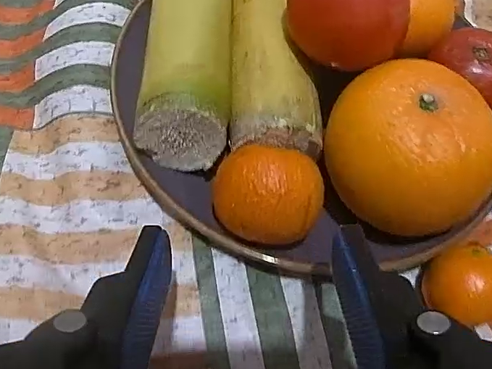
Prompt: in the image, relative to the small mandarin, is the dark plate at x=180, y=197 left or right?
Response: left

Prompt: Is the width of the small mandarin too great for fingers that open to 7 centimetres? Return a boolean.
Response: False

